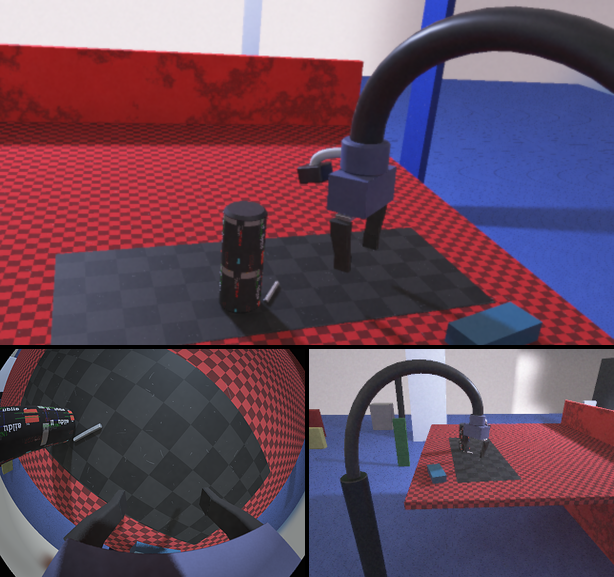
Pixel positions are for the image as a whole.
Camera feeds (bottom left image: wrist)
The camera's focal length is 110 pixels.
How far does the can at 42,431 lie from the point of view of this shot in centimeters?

6.9 cm

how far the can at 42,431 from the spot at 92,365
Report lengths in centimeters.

11.4 cm

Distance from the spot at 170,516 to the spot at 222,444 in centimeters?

13.9 cm

